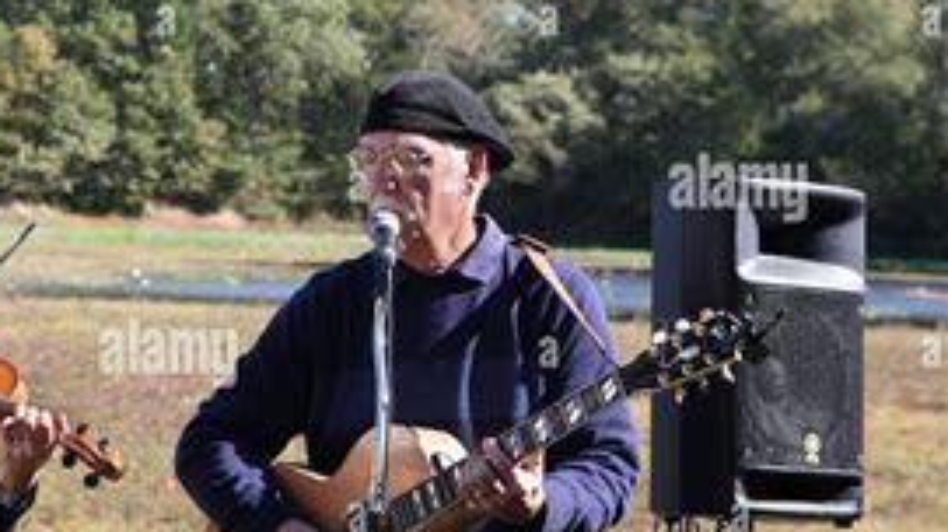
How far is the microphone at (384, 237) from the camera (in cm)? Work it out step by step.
Opposite edges: (385, 203), (385, 262)
Physical span parallel to the image plane ≈ 9.1 cm
Span in pixels = 262 - 203 = 59 px
Focal length ≈ 2380 px
Distance from the camera = focal length × physical span / span in pixels = 2380 × 9.1 / 59 = 367.1 cm
